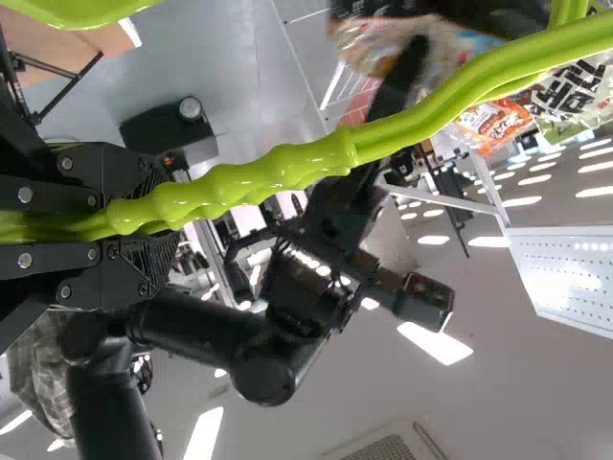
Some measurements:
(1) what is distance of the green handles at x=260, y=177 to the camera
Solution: 0.124 meters.
